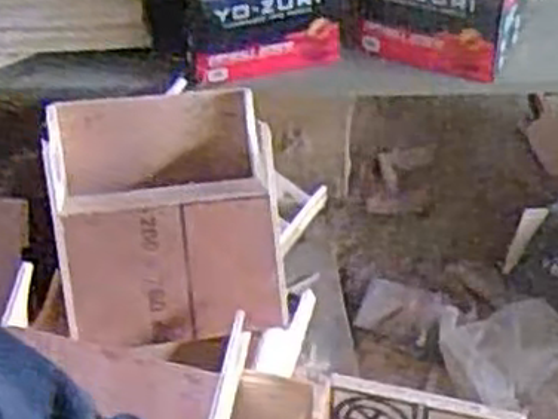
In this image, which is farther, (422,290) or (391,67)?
(422,290)

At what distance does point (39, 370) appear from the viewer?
0.369 m

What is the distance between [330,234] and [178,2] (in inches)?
14.84

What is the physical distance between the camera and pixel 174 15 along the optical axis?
0.782 meters

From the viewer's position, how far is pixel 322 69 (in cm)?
81.7

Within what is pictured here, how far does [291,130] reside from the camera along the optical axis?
0.975m

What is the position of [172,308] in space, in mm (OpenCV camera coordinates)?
(-66, 61, 652)

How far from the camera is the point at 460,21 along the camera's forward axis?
771mm

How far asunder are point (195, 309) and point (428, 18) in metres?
0.291

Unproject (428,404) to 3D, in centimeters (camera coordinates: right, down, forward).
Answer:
(10.0, 13.1, 68.9)

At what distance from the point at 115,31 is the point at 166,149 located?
10.6 cm

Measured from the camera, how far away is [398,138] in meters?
1.080

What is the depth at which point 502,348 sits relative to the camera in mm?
874

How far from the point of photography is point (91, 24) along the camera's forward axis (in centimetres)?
79.9

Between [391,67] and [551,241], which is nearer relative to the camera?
[391,67]

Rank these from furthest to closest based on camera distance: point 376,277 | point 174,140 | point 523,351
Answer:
point 376,277, point 523,351, point 174,140

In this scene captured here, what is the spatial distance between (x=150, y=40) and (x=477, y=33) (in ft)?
0.803

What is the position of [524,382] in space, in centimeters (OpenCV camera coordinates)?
(20.7, 14.6, 86.0)

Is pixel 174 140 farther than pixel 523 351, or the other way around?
pixel 523 351

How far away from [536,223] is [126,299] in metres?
0.424

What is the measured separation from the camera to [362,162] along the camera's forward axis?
43.08 inches

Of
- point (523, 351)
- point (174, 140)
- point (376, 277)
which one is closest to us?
point (174, 140)

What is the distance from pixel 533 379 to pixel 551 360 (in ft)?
0.088
